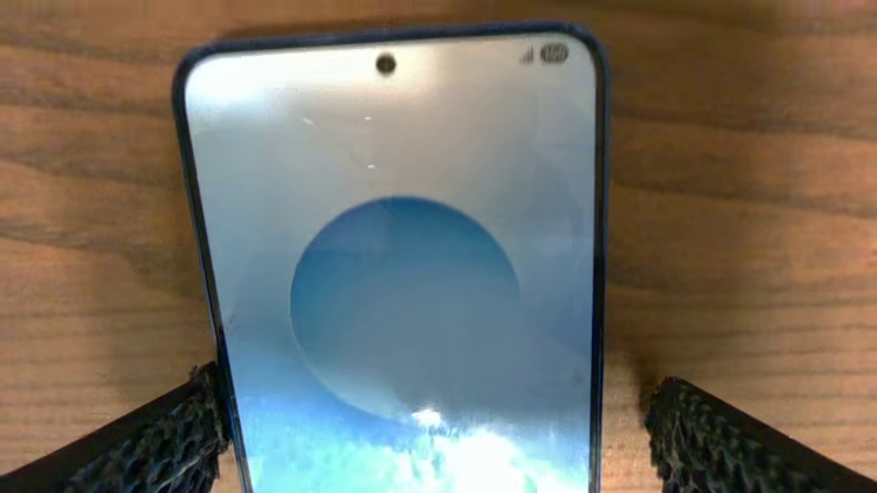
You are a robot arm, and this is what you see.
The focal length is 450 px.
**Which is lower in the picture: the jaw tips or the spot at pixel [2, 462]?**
The spot at pixel [2, 462].

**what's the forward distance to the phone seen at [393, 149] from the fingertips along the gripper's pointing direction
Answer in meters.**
About 0.009 meters.

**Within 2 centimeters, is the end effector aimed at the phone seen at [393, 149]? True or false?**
False

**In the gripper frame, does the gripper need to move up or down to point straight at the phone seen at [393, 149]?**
Up.

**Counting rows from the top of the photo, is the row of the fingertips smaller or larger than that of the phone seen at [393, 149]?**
Larger.

